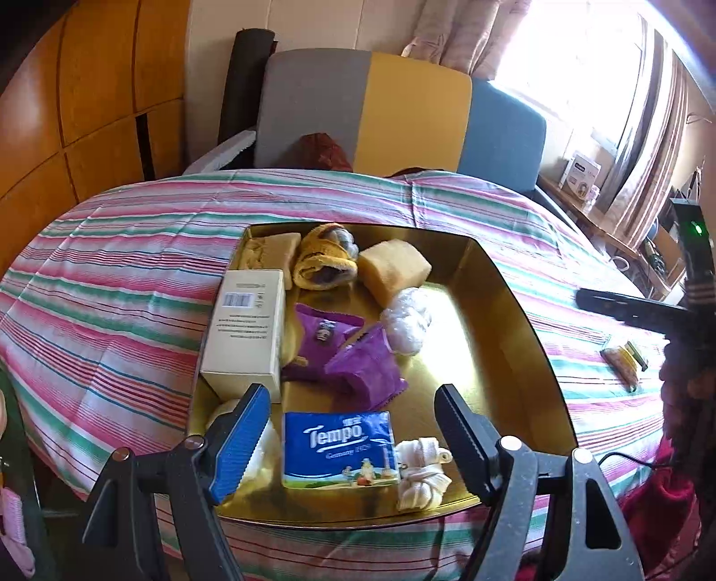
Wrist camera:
Between the white knotted cloth @ (423,474) and the yellow sponge @ (394,268), the distance is 7.2 inches.
Out of the yellow plush slipper @ (327,259) and the white knotted cloth @ (423,474), closest to the camera is the white knotted cloth.
Along the viewing axis, the gold tray @ (515,313) lies beyond the white box @ (246,331) by 2.4 inches.
The distance from the camera to point (403,438) is 7.8 inches.
The camera is separated from the blue Tempo tissue pack @ (340,447) by 6.3 inches.
In camera coordinates, the yellow sponge @ (394,268) has a depth of 10.3 inches.
In camera coordinates, point (228,153) has a depth of 25.8 inches.
